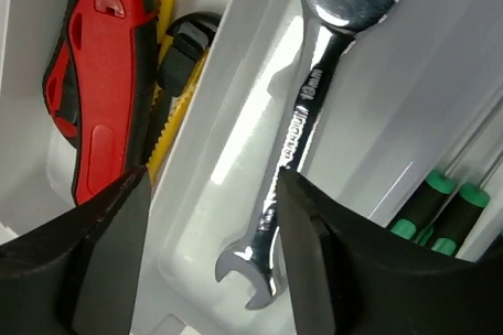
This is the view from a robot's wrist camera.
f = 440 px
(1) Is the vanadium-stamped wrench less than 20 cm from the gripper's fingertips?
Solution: Yep
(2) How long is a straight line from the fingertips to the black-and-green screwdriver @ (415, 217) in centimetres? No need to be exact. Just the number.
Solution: 8
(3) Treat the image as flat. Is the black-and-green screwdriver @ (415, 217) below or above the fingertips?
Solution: Below
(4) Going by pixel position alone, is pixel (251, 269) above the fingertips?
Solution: Nope
